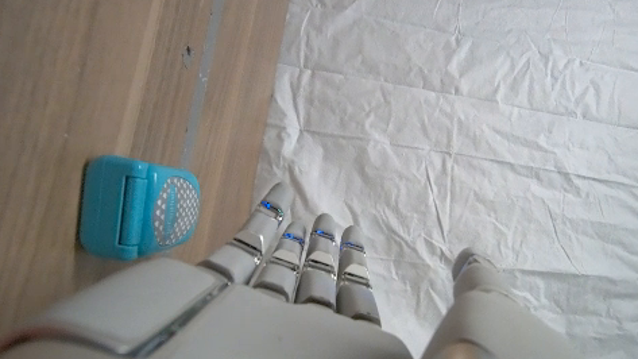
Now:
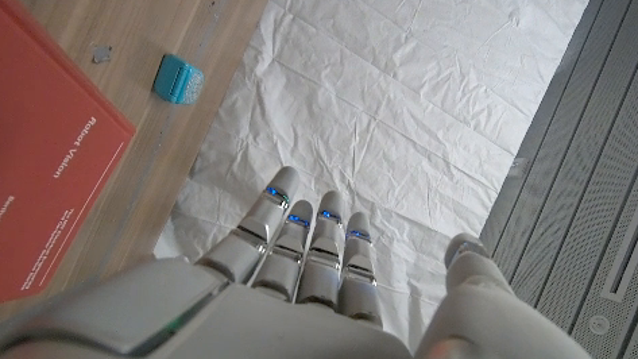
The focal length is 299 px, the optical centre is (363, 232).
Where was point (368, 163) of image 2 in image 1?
[459, 215]
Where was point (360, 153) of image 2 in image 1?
[444, 205]
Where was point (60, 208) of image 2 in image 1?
out of view
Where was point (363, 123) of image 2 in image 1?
[436, 165]
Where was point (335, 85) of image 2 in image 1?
[386, 132]
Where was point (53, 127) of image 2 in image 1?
out of view
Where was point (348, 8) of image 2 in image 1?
[375, 35]
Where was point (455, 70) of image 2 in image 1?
[532, 54]
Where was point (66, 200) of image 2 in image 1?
out of view
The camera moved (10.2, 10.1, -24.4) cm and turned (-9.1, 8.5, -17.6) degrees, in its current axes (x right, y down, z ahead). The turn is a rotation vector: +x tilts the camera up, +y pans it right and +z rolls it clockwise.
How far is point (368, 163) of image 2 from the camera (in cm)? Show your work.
Same point in image 1: (459, 215)
Lens distortion: small
With the camera's turn undone = (459, 215) rotated by (9.1, -8.5, 17.6) degrees = (421, 192)
Disparity in x = 421 - 368 = 53 px
Pixels from centre = 421 - 363 = 58 px
Depth = (focal length * move right - pixels from centre * move ahead) / disparity = (299 * 10.2 - 58 * (-24.4)) / 53 = (3049.8 - (-1415.2)) / 53 = 4465 / 53 = 84.2 cm
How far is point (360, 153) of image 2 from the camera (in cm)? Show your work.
Same point in image 1: (444, 205)
Lens distortion: small
With the camera's turn undone = (444, 205) rotated by (9.1, -8.5, 17.6) degrees = (411, 177)
Disparity in x = 411 - 360 = 51 px
Pixels from centre = 411 - 363 = 48 px
Depth = (focal length * move right - pixels from centre * move ahead) / disparity = (299 * 10.2 - 48 * (-24.4)) / 51 = (3049.8 - (-1171.2)) / 51 = 4221 / 51 = 82.8 cm
